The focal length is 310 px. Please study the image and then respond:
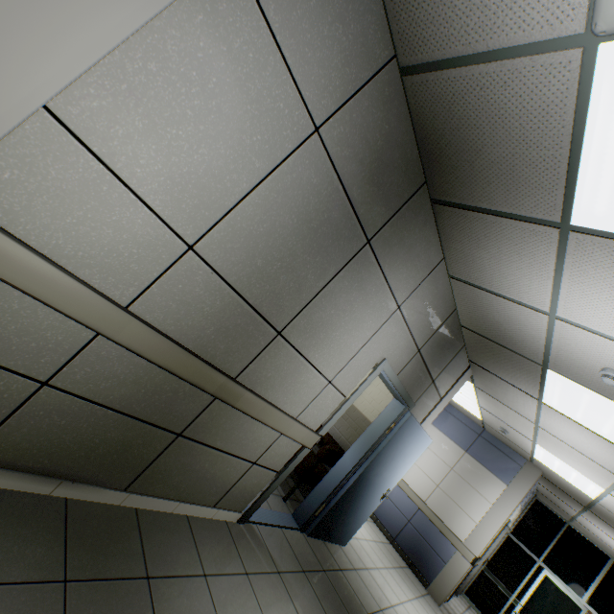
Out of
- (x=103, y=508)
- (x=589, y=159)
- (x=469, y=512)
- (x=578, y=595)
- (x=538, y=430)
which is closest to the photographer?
(x=589, y=159)

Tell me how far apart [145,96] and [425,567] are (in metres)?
8.49

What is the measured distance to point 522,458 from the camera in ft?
21.3

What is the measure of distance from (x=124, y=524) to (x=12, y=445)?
89 cm

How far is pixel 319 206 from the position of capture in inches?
80.0

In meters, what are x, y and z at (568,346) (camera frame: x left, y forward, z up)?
(-2.32, 2.72, -0.35)

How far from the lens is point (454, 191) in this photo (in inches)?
91.8

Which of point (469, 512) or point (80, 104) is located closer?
point (80, 104)

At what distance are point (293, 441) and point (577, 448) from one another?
4.06 metres

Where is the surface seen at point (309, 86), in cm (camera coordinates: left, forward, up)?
(-1, 167, 120)

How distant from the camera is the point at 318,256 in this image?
2.20 m

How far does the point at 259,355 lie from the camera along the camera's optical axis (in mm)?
2285

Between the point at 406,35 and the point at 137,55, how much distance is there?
4.68 feet

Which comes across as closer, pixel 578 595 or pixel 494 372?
pixel 494 372

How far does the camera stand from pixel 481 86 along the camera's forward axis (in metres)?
1.64

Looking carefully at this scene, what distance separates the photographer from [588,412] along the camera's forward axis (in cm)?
329

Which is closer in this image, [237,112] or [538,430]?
[237,112]

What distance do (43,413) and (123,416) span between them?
0.39 m

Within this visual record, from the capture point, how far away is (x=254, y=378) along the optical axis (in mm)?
2355

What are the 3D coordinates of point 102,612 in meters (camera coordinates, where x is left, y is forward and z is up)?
(1.02, 1.53, -1.53)

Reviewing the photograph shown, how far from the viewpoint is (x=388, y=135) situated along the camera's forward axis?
2.10 m

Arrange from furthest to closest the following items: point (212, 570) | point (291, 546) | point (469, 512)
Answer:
point (469, 512) → point (291, 546) → point (212, 570)

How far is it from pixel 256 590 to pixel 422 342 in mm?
2826
